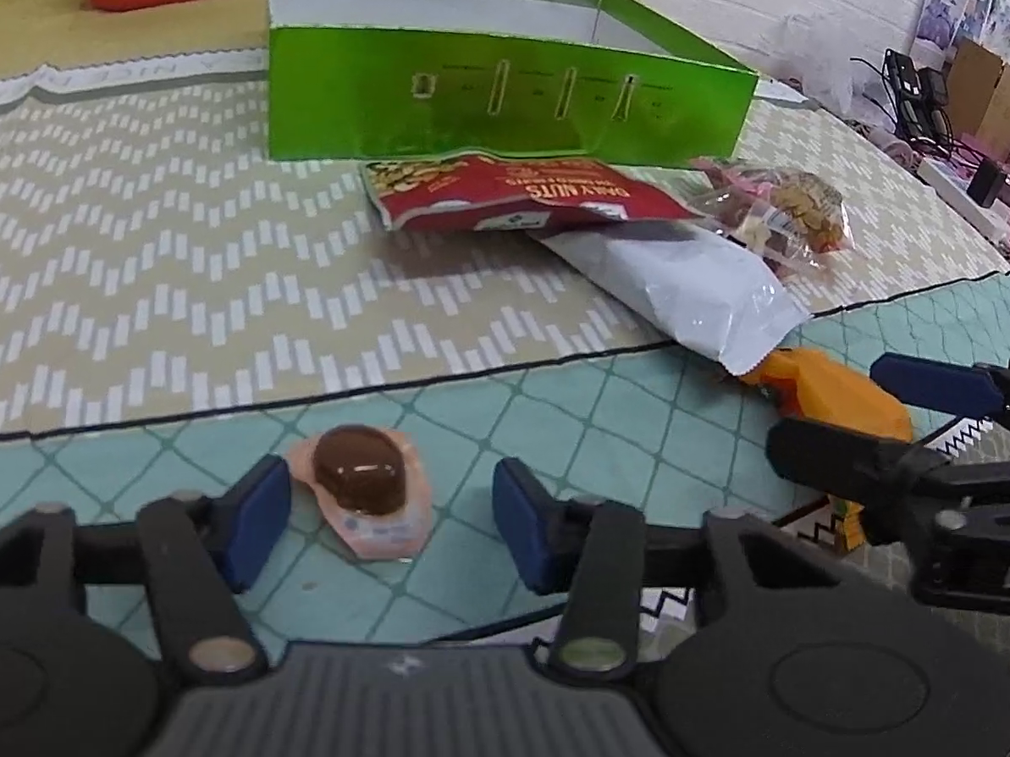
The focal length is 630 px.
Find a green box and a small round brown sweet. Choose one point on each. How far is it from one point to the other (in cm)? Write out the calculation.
Green box: pixel (393, 58), depth: about 27.2 cm
Small round brown sweet: pixel (355, 463), depth: about 15.5 cm
Offset across the image: about 15.5 cm
Depth offset = 27.2 - 15.5 = 11.7 cm
Total distance = sqrt(offset across the image^2 + depth offset^2) = sqrt(15.5^2 + 11.7^2) = 19.4 cm
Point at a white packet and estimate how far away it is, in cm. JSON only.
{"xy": [694, 284], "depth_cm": 21.1}
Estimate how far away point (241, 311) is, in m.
0.215
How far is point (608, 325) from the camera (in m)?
0.230
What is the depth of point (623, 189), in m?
0.260
